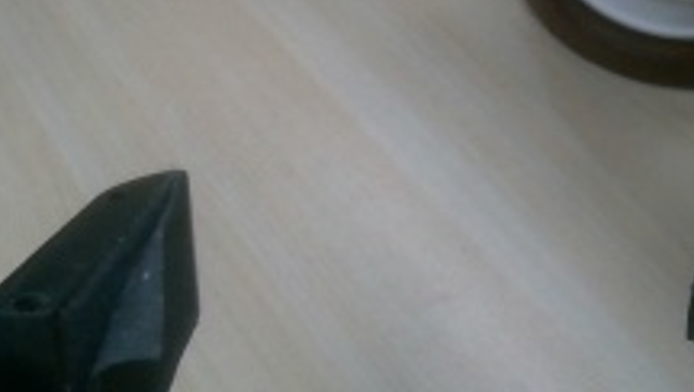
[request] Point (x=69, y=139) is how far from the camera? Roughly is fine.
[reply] 22 centimetres
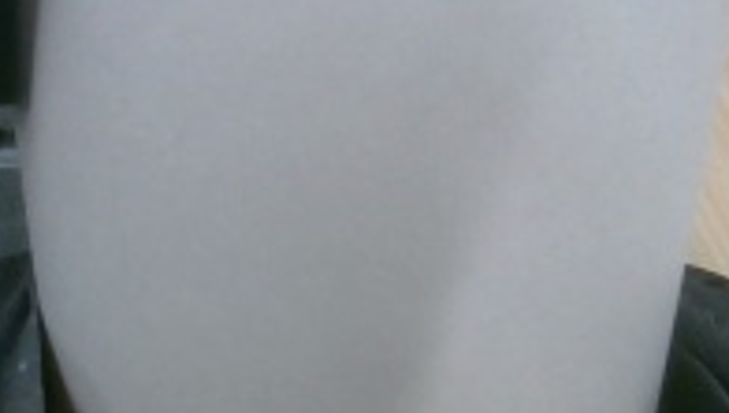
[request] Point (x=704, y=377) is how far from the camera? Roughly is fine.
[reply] 8 centimetres
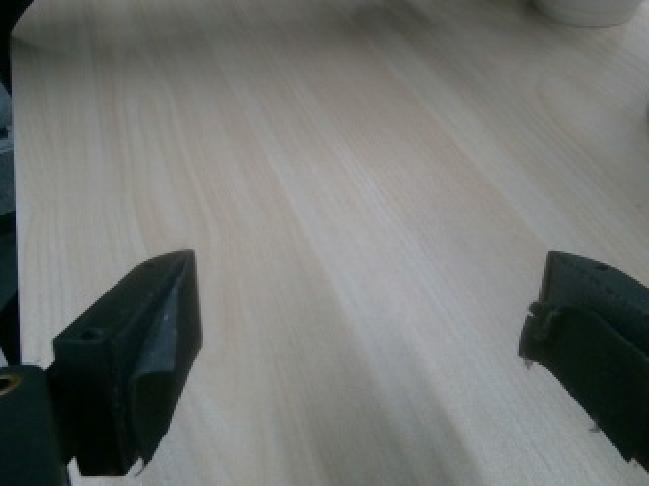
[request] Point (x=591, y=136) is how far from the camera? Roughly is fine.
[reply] 20 centimetres
